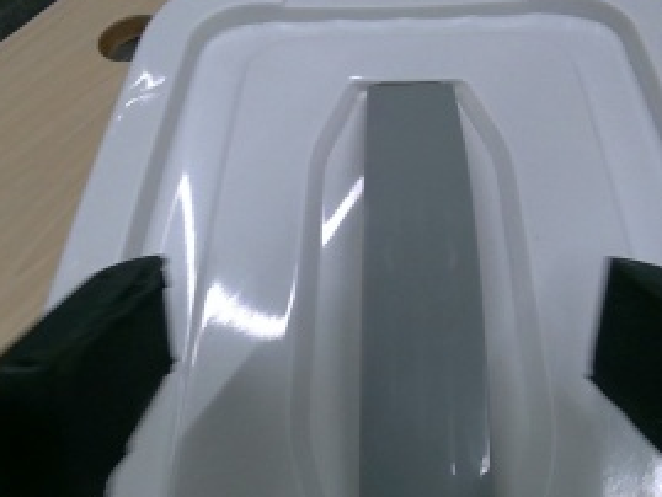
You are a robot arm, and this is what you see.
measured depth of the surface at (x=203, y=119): 186 millimetres
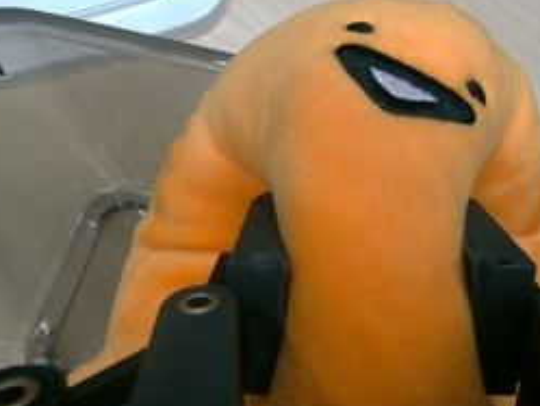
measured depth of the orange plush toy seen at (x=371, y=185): 74 millimetres
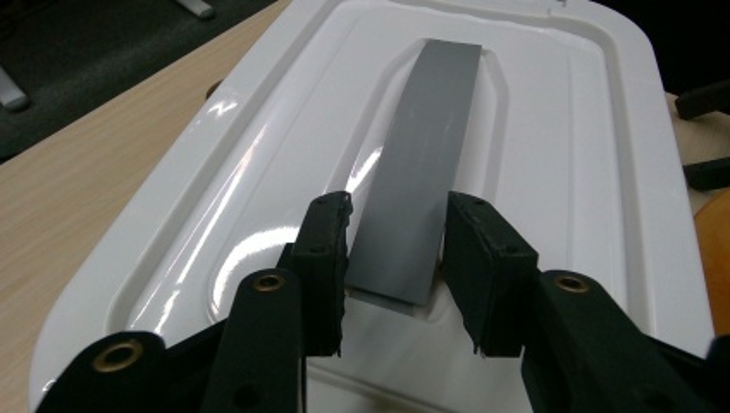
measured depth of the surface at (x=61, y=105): 1286 millimetres
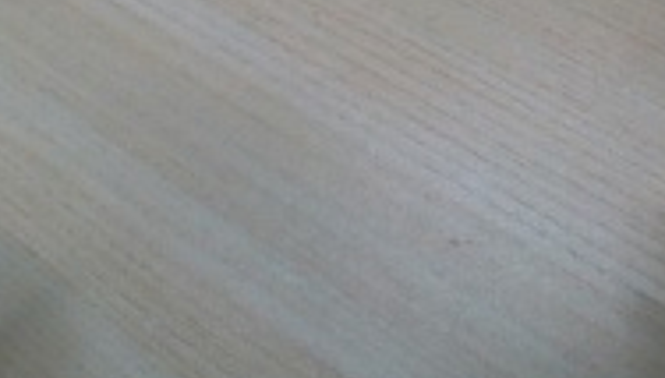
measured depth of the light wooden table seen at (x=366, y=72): 119 millimetres
